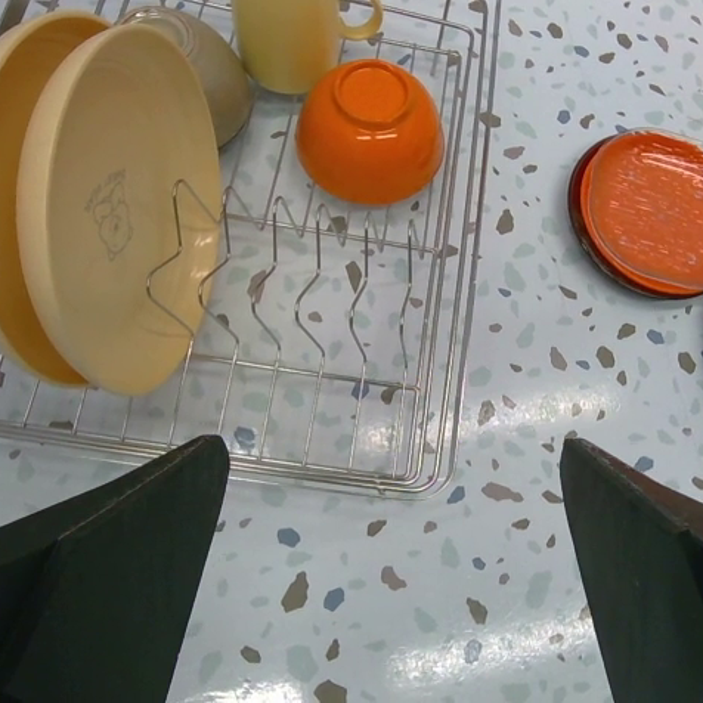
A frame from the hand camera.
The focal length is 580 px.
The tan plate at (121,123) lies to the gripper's left.
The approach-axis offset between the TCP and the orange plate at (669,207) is 33.6 cm.
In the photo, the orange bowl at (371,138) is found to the left of the gripper.
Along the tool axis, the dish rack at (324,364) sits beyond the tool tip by 19.9 cm.
